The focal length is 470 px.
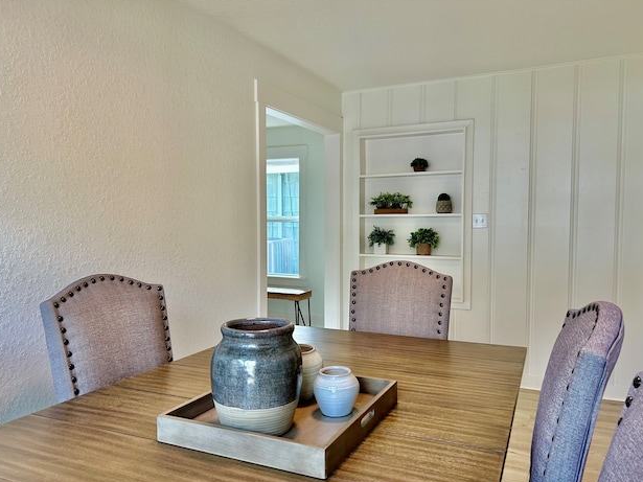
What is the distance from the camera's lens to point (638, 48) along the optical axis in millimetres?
2958

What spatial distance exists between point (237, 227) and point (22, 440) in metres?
1.89

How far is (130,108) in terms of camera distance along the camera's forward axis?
2.05 meters

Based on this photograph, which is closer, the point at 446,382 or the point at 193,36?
the point at 446,382

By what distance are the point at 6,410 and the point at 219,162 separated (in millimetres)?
1499

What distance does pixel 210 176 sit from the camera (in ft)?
8.29

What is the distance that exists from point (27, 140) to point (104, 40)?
0.58 metres

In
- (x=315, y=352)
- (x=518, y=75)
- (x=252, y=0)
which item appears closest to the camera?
(x=315, y=352)

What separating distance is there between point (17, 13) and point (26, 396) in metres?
1.32

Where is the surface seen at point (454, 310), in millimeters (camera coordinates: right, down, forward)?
(1029, 535, 3652)

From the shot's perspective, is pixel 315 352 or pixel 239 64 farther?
pixel 239 64

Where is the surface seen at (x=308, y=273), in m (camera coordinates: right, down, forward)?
(-0.13, 0.34, 4.94)

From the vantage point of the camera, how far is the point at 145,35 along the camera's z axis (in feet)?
7.00

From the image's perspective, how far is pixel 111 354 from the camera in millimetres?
1377

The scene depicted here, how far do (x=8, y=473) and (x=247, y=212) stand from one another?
2.10 meters

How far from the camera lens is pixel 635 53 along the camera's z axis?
3049 mm

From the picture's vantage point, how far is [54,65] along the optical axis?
1730 millimetres

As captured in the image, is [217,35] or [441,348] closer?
[441,348]

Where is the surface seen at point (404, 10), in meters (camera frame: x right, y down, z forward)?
(0.42, -1.17, 2.40)

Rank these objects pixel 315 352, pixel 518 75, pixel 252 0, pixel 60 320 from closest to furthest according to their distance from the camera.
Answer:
pixel 315 352 → pixel 60 320 → pixel 252 0 → pixel 518 75

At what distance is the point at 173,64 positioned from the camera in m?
2.28

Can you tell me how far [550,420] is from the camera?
35.1 inches

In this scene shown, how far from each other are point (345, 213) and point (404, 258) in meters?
0.63
